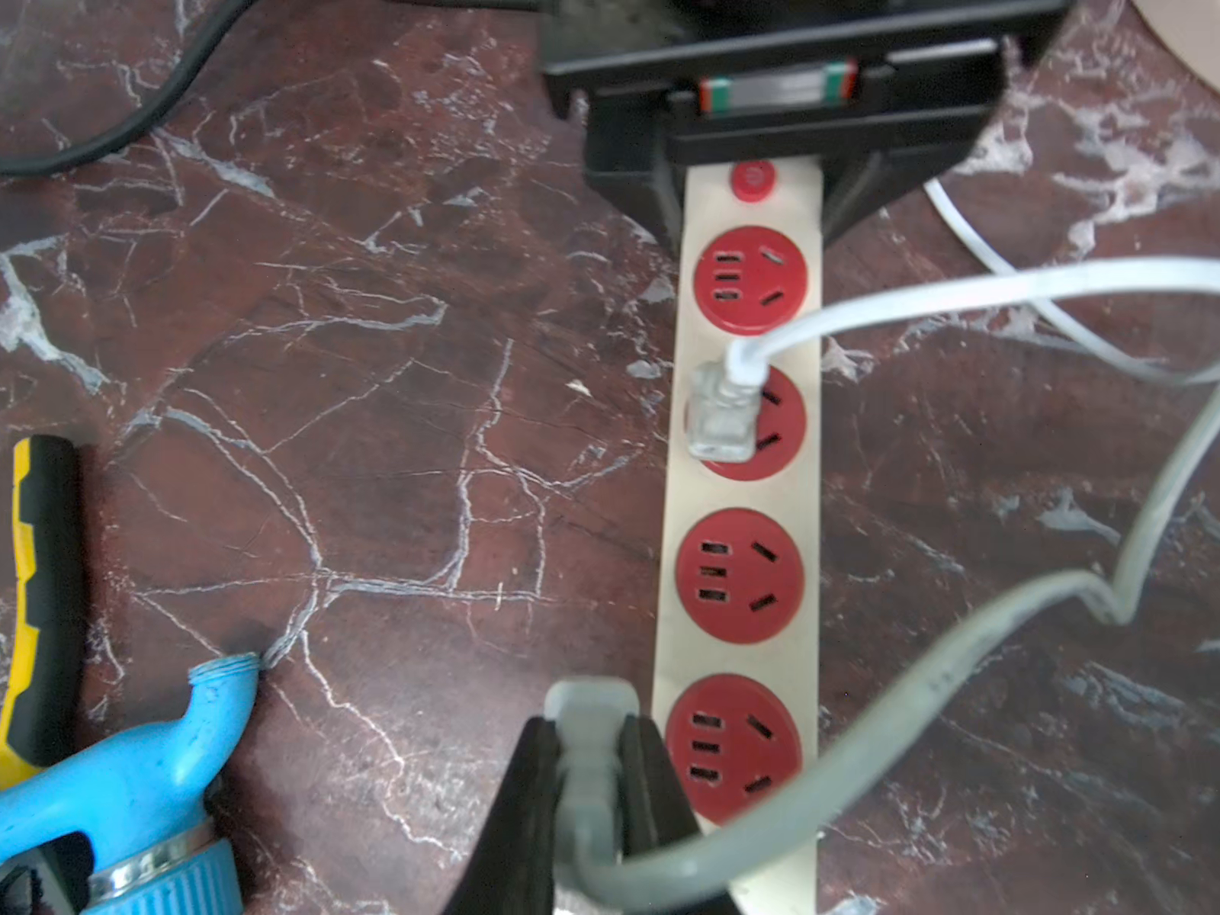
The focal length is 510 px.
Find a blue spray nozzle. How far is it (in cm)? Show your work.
Pixel: (124, 795)
Edges: (63, 762), (115, 863)
Apparent size = √((115 − 63)² + (863 − 762)²) = 114 px
Real size ≈ 3.5 cm
Depth = focal length × real size / apparent size = 510 × 3.5 / 114 = 15.7 cm
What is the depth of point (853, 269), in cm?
20.3
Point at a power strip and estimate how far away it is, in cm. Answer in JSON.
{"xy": [780, 662], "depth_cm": 14.3}
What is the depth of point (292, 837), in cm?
17.8
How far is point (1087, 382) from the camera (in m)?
0.19
